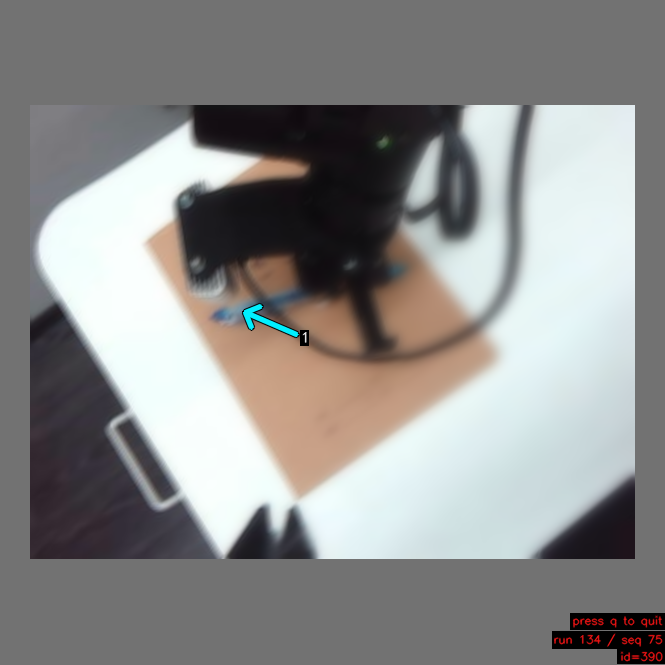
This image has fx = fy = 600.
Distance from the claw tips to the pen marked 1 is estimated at thirty-eight centimetres.
